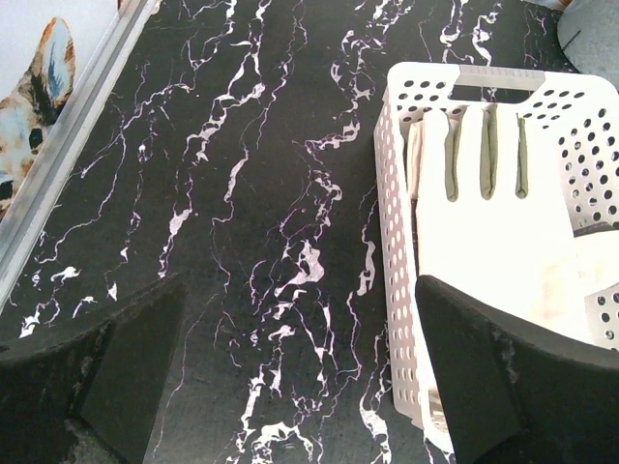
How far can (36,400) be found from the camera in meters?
0.067

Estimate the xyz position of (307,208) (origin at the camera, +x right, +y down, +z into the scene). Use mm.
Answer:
(5, -26, 360)

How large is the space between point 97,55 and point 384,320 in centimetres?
43.2

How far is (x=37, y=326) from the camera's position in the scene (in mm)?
305

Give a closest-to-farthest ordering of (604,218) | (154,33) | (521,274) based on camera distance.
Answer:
1. (521,274)
2. (604,218)
3. (154,33)

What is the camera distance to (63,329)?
9.0 cm

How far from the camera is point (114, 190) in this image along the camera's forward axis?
348 mm

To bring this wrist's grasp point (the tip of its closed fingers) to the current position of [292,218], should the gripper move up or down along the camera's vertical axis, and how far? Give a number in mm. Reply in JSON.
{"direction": "up", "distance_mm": 34}

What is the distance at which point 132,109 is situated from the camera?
0.376 m

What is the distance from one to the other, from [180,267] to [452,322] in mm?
265

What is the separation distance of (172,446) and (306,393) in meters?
0.110

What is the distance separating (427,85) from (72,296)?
0.362 metres

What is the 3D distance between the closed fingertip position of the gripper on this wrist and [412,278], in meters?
0.136

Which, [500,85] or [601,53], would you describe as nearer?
[500,85]

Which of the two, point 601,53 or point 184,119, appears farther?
point 601,53

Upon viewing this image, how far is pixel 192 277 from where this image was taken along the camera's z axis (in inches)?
12.97

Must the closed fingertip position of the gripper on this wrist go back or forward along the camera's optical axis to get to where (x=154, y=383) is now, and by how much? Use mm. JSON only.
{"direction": "back", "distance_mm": 30}

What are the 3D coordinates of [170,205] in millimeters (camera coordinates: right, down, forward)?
(-121, -28, 348)

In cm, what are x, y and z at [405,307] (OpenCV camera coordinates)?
(7.6, 5.3, 27.8)

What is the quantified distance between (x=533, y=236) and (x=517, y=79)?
0.454ft

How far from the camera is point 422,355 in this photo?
0.246 meters

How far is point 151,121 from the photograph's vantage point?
1.226 ft

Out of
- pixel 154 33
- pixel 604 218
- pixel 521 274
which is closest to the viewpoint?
pixel 521 274

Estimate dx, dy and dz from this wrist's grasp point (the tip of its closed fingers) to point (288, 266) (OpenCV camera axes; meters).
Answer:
(-0.011, 0.009, 0.192)

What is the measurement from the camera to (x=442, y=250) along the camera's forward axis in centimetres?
31.4

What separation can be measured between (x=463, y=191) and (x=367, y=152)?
10.4cm
